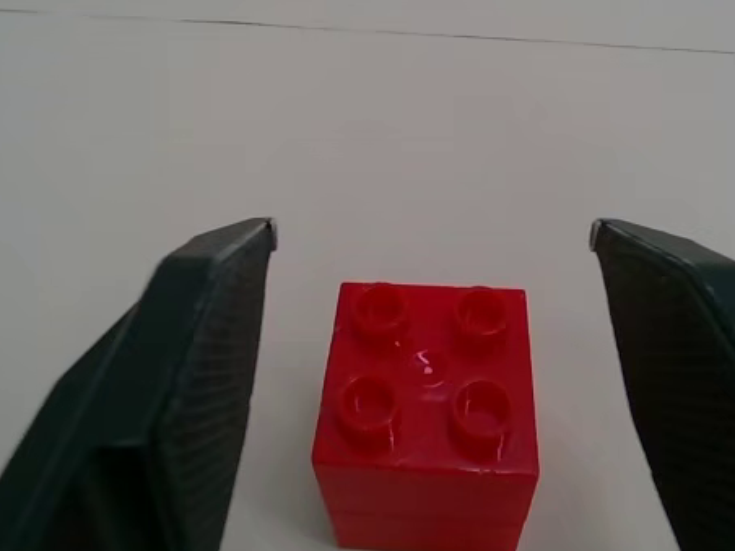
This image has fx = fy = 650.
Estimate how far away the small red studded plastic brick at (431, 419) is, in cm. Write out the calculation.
Actual span ≈ 3.2 cm
Opposite edges: (319, 414), (533, 424)
Apparent span = √((533 − 319)² + (424 − 414)²) = 214 px
Depth = focal length × actual span / apparent span = 650 × 3.2 / 214 = 9.7 cm
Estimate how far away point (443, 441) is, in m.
0.093
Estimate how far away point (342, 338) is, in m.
0.103
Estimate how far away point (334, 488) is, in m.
0.096
